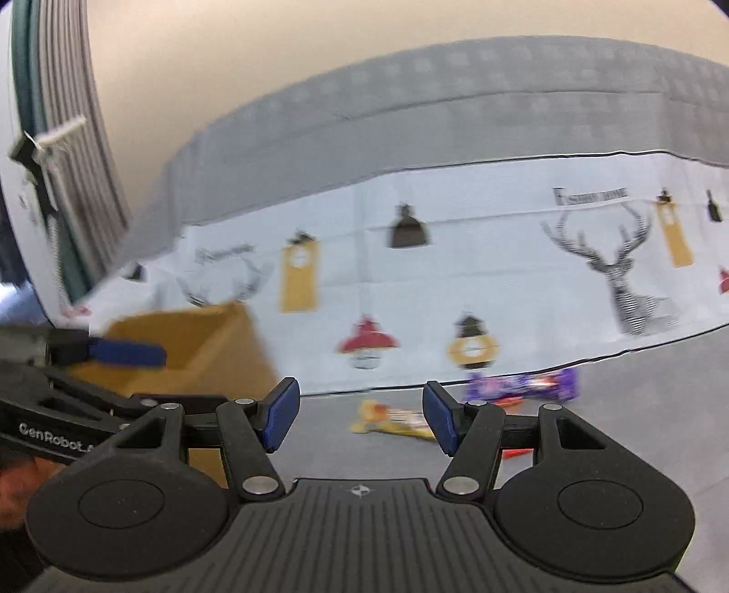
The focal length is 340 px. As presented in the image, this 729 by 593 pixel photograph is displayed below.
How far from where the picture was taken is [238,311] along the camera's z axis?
1.269 ft

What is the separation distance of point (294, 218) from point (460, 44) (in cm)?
44.3

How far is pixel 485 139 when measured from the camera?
18.09 inches

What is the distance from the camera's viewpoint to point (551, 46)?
1.336 feet

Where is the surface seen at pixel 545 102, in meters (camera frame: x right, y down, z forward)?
(0.301, -0.340, 0.428)

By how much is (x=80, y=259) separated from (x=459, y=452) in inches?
43.34

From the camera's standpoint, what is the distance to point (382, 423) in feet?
1.150

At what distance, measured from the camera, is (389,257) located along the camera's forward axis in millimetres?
470

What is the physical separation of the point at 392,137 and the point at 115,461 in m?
0.549

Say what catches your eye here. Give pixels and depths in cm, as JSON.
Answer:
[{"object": "purple bar", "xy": [524, 386], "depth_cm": 31.7}, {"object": "yellow bar", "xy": [392, 422], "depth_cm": 34.7}, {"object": "box", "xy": [192, 342], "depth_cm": 43.5}]

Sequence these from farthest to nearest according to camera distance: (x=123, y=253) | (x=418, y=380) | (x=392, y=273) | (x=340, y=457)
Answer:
(x=123, y=253), (x=392, y=273), (x=418, y=380), (x=340, y=457)

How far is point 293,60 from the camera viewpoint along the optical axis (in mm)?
620

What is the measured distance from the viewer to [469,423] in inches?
3.60

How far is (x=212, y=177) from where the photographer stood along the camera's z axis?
23.47 inches

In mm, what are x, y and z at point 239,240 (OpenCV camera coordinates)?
(-214, -118, 553)

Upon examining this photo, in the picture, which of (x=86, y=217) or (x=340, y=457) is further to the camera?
(x=86, y=217)

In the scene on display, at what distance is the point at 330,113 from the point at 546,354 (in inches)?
20.32

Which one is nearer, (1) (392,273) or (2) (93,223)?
(1) (392,273)
